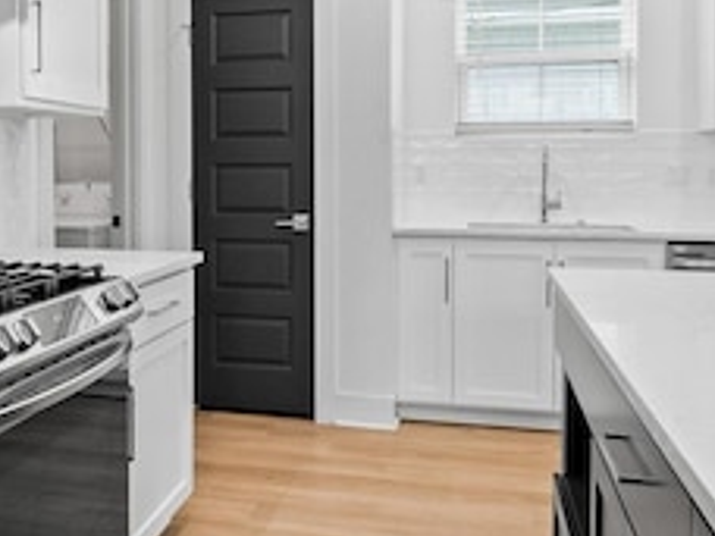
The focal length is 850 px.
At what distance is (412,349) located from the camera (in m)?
4.35

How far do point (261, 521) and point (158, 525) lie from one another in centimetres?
52

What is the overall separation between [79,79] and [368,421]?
224 cm

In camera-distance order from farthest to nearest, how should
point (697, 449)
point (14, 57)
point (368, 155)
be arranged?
point (368, 155) > point (14, 57) > point (697, 449)

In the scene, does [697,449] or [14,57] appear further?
[14,57]

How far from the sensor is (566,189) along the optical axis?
15.3ft

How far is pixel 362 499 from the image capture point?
3.38 m

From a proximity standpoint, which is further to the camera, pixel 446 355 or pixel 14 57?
pixel 446 355

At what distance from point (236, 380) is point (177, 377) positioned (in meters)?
1.53

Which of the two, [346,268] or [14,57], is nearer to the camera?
[14,57]

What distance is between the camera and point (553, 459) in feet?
12.8

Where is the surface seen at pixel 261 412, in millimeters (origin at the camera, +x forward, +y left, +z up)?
(4334, 504, -697)

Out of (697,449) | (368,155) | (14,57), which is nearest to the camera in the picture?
(697,449)

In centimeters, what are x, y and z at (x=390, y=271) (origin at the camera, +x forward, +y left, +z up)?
(417, -13, 0)

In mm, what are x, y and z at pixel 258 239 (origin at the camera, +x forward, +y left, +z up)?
(4230, 514, 155)

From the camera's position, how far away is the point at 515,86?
15.3ft

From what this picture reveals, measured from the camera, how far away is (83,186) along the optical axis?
417 cm

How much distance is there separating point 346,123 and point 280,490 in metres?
1.72

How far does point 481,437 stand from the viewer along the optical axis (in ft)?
13.8

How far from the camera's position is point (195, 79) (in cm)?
418

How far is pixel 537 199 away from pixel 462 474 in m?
1.65

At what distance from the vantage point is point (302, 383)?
4.30 metres

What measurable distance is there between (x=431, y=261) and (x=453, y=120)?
36.0 inches
